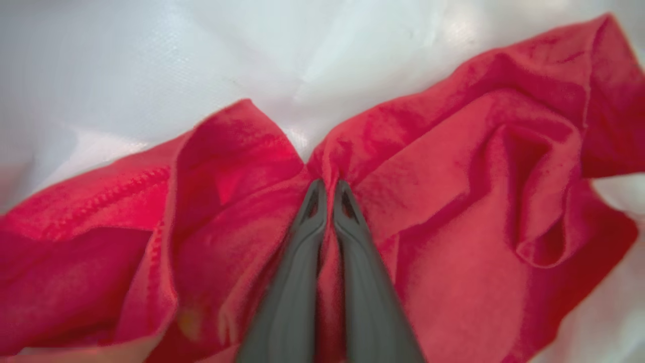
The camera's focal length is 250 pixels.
Prompt: Range to the spot at pixel (310, 66)?
Response: around 0.102 m

Prompt: What depth would a depth sensor at the camera report for the spot at pixel (326, 62)?
Response: around 0.102 m

Prompt: In three-dimensional space, how far apart are the spot at pixel (310, 66) and the spot at pixel (326, 62)?
Response: around 0.007 m

